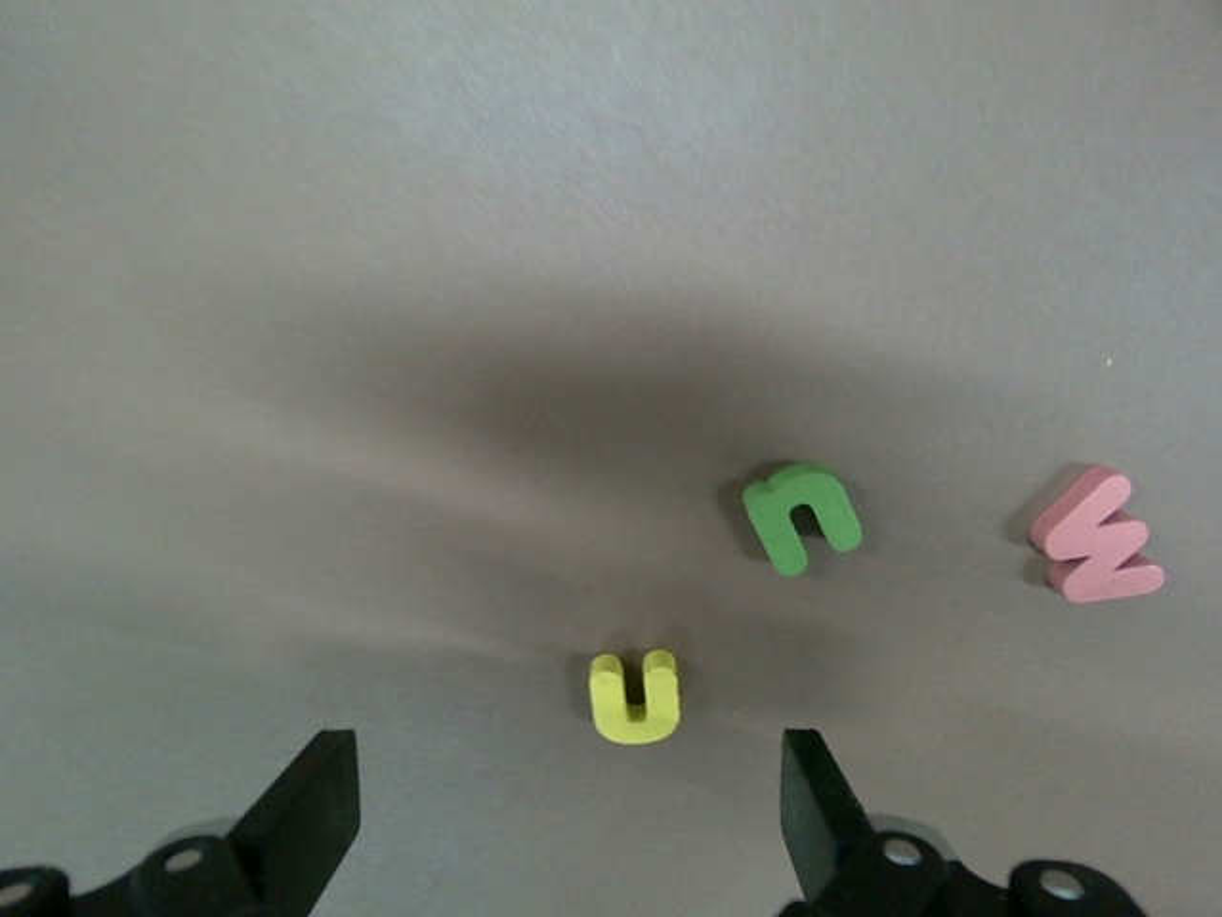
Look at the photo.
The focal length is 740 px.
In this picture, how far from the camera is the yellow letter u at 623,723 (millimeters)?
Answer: 198
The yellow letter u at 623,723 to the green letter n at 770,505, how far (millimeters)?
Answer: 72
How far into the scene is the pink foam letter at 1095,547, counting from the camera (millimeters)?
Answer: 181
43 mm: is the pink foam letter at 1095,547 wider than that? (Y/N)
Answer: N
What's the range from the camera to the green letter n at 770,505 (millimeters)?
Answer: 177
